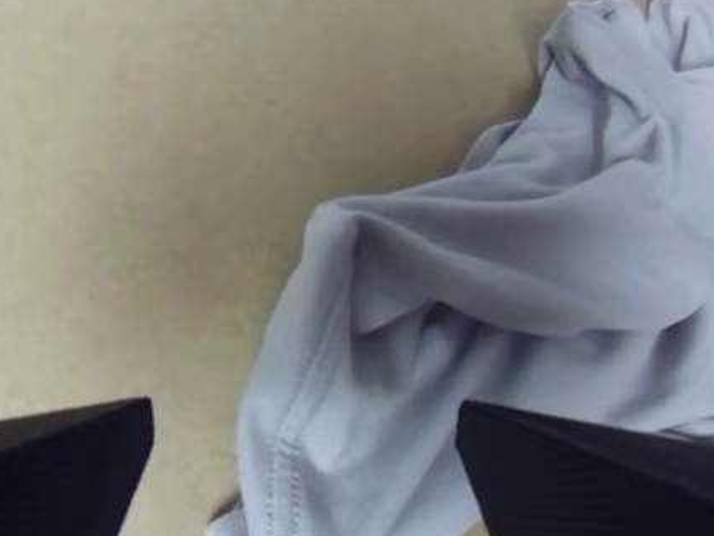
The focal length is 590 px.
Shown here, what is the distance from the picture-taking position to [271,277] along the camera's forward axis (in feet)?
0.632

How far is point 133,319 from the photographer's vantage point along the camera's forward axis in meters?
0.174

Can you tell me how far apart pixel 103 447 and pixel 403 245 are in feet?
0.357

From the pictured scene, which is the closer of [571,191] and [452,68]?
[571,191]

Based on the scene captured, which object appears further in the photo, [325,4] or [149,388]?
[325,4]

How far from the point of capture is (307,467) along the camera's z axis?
15.7cm

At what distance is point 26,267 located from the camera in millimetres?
168

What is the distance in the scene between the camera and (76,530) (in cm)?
7.4

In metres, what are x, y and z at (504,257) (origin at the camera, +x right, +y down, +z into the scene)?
(0.047, -0.003, 0.183)

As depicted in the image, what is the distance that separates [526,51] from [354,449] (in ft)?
0.695

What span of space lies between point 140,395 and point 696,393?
0.648 feet

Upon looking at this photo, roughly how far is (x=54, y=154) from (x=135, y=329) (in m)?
0.071

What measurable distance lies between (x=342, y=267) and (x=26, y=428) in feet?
0.360

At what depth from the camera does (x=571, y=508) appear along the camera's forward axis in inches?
2.88

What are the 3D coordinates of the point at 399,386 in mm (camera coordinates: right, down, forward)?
(13, 35, 169)

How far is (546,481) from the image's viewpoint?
0.081 meters

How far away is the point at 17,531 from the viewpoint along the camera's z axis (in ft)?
0.193

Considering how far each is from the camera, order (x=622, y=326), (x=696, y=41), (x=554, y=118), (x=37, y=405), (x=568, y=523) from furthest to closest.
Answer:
(x=696, y=41) > (x=554, y=118) > (x=622, y=326) > (x=37, y=405) > (x=568, y=523)

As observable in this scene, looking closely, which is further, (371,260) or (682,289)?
(682,289)

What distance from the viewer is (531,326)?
177 mm

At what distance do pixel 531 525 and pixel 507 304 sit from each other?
9.7 cm

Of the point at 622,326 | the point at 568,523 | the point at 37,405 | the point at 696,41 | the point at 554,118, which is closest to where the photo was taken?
the point at 568,523

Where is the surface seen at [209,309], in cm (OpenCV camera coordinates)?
(-4.7, 1.3, 18.3)
